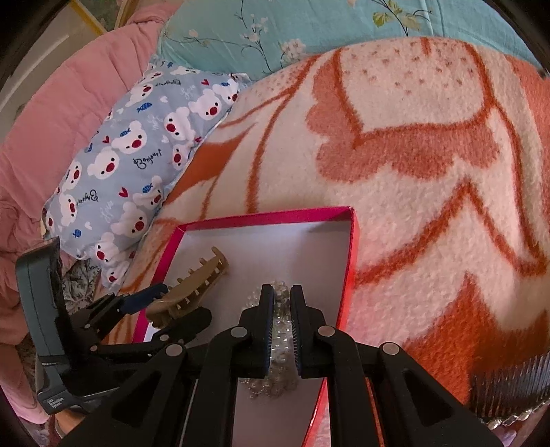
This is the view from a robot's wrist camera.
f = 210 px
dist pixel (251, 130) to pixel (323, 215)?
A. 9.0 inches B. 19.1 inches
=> A
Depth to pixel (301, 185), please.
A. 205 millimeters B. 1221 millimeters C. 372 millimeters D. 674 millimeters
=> A
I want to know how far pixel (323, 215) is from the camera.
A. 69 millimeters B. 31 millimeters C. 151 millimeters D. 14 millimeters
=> C
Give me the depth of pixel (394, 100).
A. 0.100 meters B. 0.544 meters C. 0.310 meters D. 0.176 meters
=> D
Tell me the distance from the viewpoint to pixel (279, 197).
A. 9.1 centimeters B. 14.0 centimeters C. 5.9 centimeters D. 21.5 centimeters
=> D
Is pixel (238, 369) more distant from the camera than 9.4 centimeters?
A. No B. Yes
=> A
